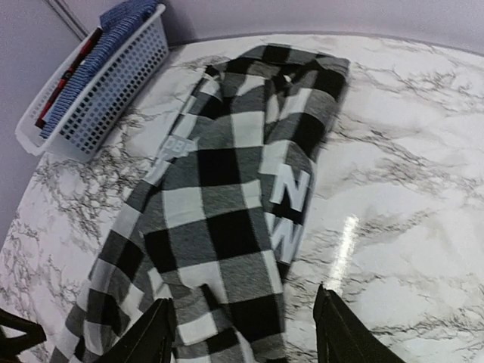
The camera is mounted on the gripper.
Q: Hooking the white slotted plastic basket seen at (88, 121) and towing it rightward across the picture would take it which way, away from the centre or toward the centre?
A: toward the centre
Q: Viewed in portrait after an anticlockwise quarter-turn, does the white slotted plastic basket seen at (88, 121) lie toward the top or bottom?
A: bottom
